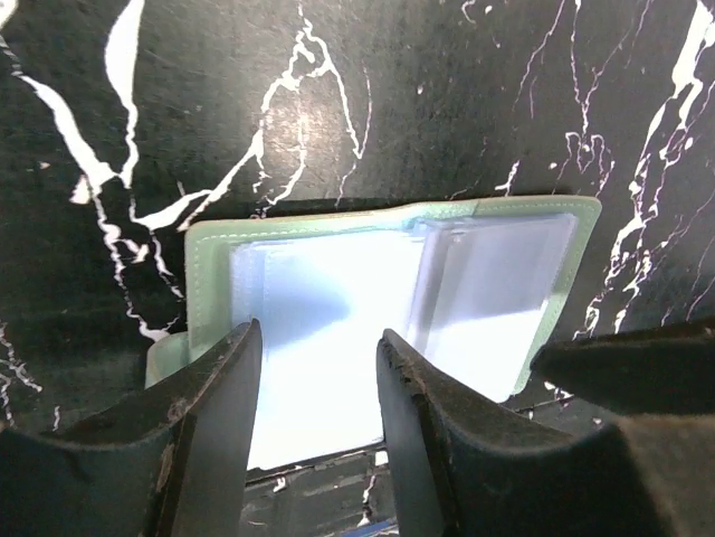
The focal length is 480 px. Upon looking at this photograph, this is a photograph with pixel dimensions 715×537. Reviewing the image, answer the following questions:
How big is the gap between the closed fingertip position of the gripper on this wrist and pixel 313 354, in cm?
3.6

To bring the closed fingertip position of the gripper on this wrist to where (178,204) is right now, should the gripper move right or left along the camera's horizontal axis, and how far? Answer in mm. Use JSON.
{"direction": "left", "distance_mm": 37}

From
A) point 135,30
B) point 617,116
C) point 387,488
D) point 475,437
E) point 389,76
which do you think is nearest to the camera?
point 475,437

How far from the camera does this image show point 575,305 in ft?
0.779

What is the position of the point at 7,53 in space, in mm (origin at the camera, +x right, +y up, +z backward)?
(-77, 47, -100)

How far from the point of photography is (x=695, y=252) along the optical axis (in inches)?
10.12

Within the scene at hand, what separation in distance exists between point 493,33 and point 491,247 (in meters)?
0.076

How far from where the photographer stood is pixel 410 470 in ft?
0.291

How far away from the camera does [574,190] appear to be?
0.197 m

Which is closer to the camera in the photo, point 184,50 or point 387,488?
point 184,50

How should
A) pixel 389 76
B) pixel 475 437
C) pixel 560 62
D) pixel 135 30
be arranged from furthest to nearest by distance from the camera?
pixel 560 62, pixel 389 76, pixel 135 30, pixel 475 437

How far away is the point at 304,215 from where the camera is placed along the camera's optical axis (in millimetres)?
152

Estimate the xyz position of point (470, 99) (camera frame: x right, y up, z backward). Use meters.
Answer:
(0.036, 0.054, -0.156)

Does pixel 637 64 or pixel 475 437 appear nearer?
pixel 475 437

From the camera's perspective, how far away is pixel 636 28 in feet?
0.555

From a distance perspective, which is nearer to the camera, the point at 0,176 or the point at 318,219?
the point at 0,176

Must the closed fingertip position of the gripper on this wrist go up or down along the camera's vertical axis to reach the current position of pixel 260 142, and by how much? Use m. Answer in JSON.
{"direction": "up", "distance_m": 0.054}

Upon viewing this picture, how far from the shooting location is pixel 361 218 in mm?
159

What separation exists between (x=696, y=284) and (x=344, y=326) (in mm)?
212

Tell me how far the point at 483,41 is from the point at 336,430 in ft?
0.524

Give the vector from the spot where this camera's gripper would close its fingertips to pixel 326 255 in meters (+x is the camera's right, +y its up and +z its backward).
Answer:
(0.003, 0.023, -0.012)

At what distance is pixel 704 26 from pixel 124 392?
0.241 m

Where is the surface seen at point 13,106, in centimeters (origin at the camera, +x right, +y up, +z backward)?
(-7.9, 3.7, -10.5)

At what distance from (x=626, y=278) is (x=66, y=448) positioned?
0.839ft

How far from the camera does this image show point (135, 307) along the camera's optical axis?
0.469ft

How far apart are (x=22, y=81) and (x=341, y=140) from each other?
0.082 meters

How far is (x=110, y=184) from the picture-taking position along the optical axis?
0.123 m
